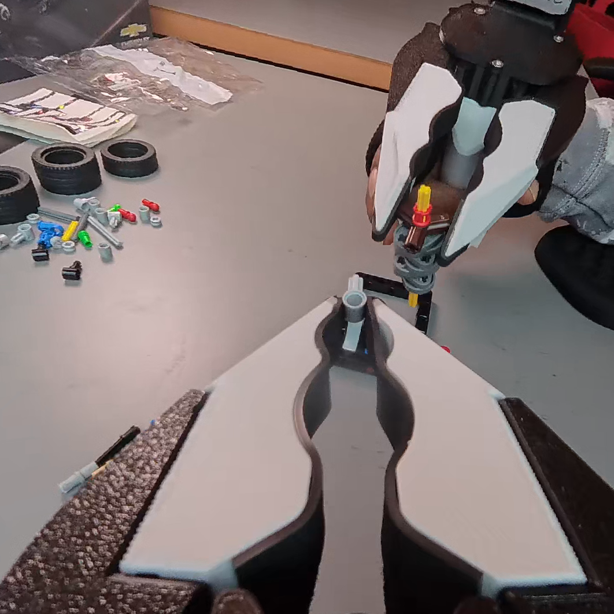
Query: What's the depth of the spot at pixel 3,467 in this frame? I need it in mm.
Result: 216 mm
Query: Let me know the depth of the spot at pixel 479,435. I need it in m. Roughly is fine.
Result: 0.08 m
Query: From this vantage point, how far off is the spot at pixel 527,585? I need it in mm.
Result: 56 mm
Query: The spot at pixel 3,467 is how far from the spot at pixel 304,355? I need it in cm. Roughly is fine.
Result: 18 cm
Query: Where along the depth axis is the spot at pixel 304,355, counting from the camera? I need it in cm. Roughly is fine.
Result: 11 cm
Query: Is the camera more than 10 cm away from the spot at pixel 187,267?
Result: yep
